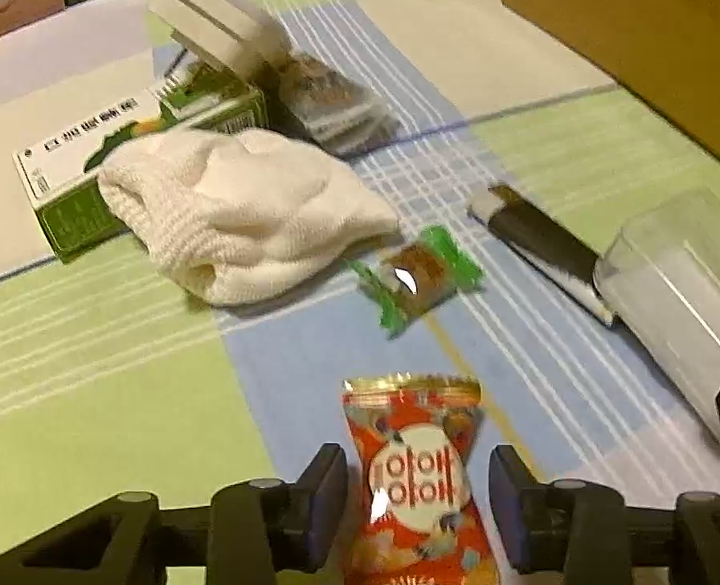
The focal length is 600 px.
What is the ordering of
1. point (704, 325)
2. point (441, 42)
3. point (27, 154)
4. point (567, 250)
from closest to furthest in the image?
point (704, 325) → point (567, 250) → point (27, 154) → point (441, 42)

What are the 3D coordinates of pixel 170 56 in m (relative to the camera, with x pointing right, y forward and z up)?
(-0.124, 0.352, 0.150)

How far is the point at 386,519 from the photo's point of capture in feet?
0.470

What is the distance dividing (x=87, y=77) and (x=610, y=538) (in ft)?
1.269

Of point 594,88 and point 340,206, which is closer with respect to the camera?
point 340,206

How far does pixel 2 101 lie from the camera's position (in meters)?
0.339

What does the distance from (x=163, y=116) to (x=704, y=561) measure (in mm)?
257

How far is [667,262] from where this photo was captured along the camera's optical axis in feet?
0.556

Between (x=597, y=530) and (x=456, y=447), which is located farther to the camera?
(x=456, y=447)

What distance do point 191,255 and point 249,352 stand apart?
3.9 centimetres

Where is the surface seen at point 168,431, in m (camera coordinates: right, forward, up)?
(-0.063, 0.187, -0.045)

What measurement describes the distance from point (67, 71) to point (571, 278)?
34.5 cm

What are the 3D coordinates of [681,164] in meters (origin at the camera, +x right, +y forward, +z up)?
(0.160, 0.267, 0.066)

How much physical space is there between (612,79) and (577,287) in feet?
0.587

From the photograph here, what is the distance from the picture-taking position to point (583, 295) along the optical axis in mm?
206

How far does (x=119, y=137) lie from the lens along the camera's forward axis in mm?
243

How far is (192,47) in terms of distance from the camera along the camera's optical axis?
0.239 m

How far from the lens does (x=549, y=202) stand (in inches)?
9.83

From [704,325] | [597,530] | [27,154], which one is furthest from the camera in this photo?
[27,154]

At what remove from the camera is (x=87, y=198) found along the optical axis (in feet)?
0.758

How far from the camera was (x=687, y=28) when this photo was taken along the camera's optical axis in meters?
0.246

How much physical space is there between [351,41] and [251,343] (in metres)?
0.224

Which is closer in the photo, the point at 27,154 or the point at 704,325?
the point at 704,325
